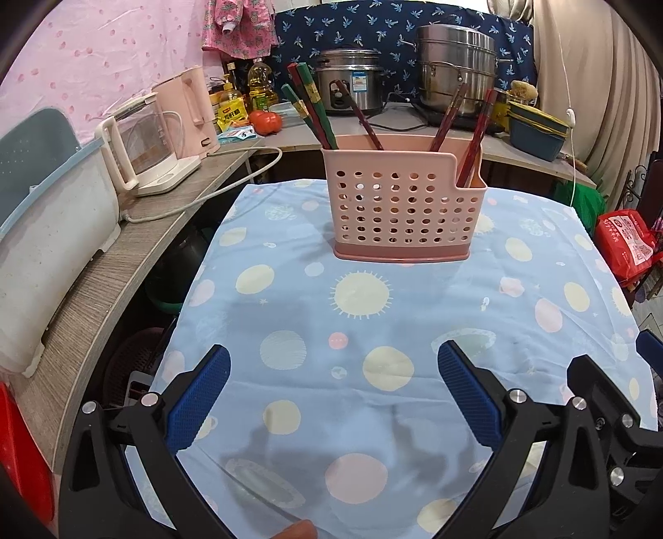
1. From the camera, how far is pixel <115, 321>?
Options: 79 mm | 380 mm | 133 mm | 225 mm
225 mm
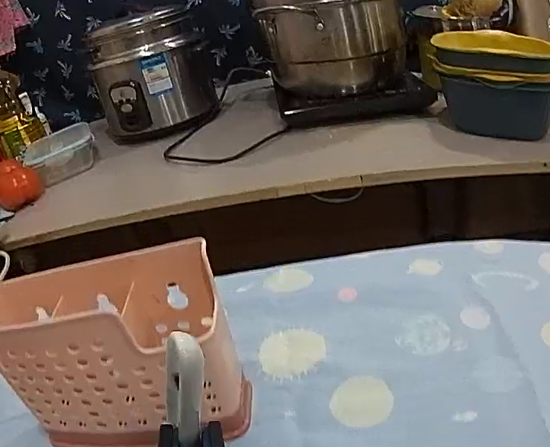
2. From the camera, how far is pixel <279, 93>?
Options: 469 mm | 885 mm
885 mm
